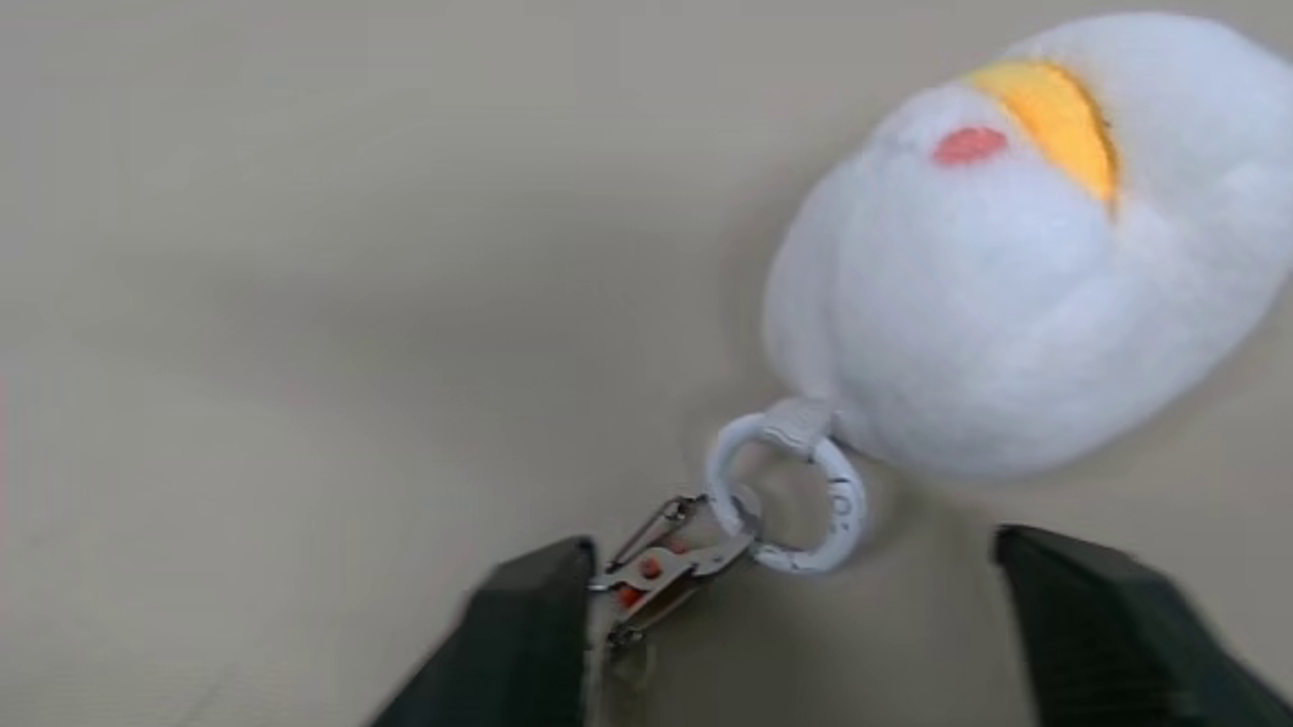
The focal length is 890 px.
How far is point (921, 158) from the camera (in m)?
0.093
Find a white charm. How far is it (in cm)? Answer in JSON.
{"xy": [1044, 247], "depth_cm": 8.7}
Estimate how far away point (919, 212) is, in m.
0.091
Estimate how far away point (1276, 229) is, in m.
0.093
